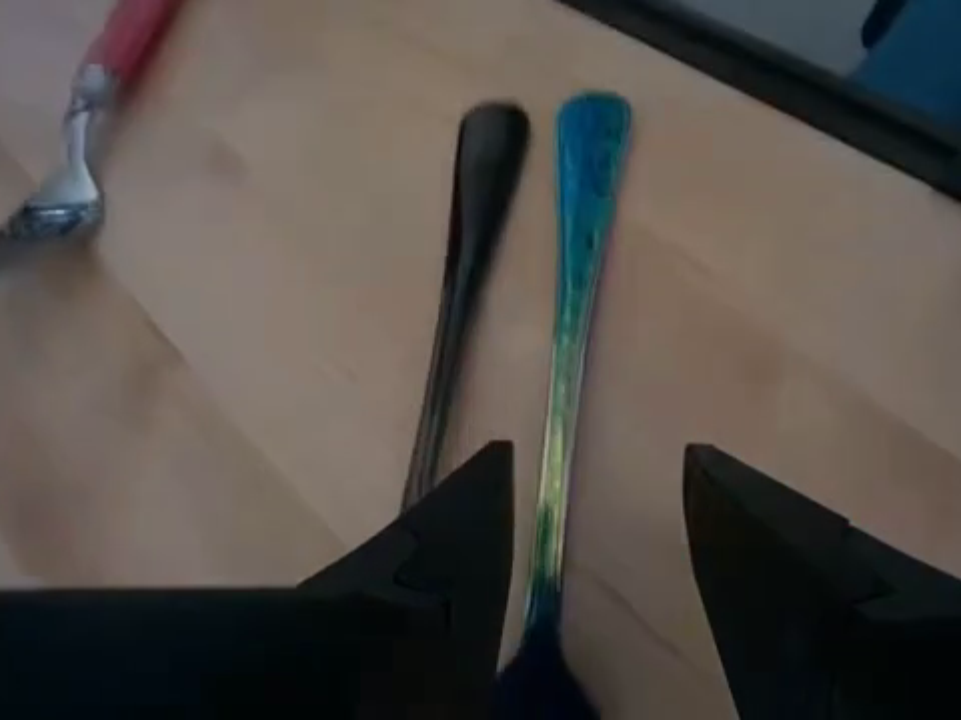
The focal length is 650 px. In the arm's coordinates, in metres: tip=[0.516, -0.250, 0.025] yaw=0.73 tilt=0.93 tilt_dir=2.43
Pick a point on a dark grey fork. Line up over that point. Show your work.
Dark grey fork: pixel (457, 281)
Spot straight below the gripper: (625, 513)
Error right in the picture ≈ -0.036 m
Error up in the picture ≈ 0.056 m
Picture right, in the arm's axes = (cos(yaw), sin(yaw)) = (cos(0.73), sin(0.73)) = (0.745, 0.667)
Picture up, in the arm's axes = (-sin(yaw), cos(yaw)) = (-0.667, 0.745)
Move = error right * picture right + error up * picture up = -0.036 * (0.745, 0.667) + 0.056 * (-0.667, 0.745) = (-0.064, 0.018) m
New position = tip + move = (0.516, -0.250) + (-0.064, 0.018) = (0.452, -0.232) m
Length of the move = sqrt((-0.064)^2 + 0.018^2) = 0.066 m
Lined up to begin with (within 0.02 m)? 0.066 >= 0.02, so no
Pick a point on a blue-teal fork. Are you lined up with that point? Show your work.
Blue-teal fork: pixel (567, 341)
Spot straight below the gripper: (625, 513)
Error right in the picture ≈ -0.010 m
Error up in the picture ≈ 0.038 m
Picture right, in the arm's axes = (cos(yaw), sin(yaw)) = (cos(0.73), sin(0.73)) = (0.745, 0.667)
Picture up, in the arm's axes = (-sin(yaw), cos(yaw)) = (-0.667, 0.745)
Move = error right * picture right + error up * picture up = -0.010 * (0.745, 0.667) + 0.038 * (-0.667, 0.745) = (-0.033, 0.022) m
New position = tip + move = (0.516, -0.250) + (-0.033, 0.022) = (0.483, -0.228) m
Length of the move = sqrt((-0.033)^2 + 0.022^2) = 0.040 m
Lined up (within 0.02 m)? 0.040 >= 0.02, so no
